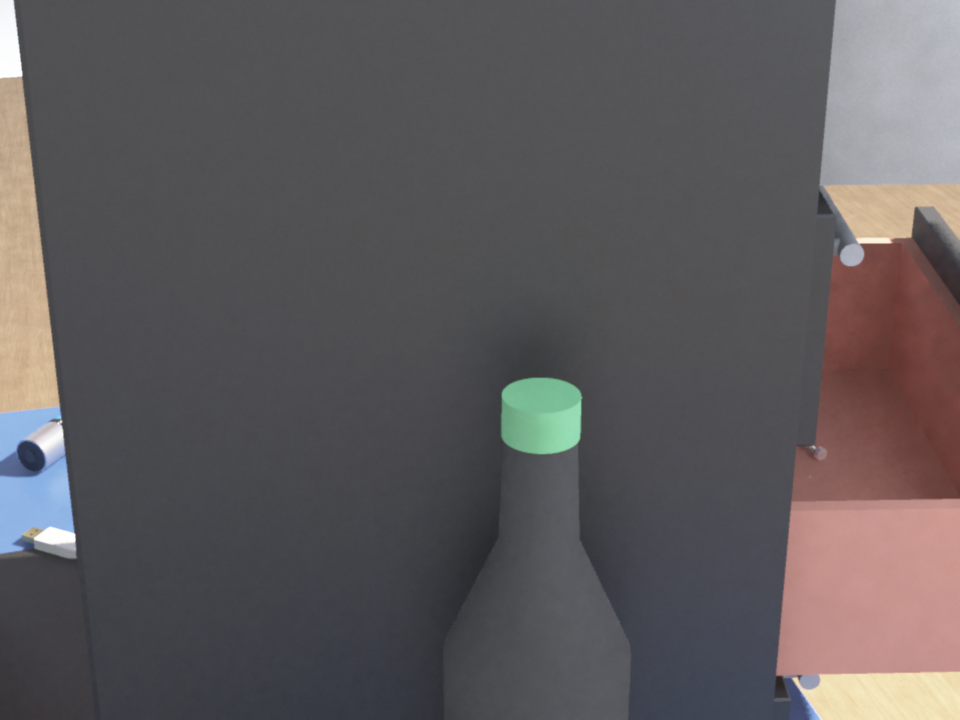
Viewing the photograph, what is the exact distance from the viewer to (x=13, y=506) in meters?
1.182

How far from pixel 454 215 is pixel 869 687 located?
1970 millimetres

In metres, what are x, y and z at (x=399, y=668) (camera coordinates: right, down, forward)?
(-0.035, 0.135, 0.765)

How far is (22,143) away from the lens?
184.32 inches

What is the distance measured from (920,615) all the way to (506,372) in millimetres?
229

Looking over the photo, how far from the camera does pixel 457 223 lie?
0.677 metres

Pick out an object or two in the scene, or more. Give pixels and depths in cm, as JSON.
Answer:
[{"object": "plug", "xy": [52, 541], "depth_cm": 112.6}]

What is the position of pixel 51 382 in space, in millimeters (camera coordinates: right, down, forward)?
(-825, 43, 3375)

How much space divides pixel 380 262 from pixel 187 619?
185mm

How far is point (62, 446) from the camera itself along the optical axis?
4.032 feet

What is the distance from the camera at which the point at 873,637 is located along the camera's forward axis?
787 mm

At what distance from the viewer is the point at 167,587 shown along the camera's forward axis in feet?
2.439

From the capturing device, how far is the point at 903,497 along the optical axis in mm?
933

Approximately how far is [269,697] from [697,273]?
0.876 feet

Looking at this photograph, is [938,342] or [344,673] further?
[938,342]

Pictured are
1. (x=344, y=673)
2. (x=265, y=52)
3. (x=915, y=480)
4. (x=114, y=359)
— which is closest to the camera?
(x=265, y=52)

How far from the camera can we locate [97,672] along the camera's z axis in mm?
761

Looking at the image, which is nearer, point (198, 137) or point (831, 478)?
point (198, 137)
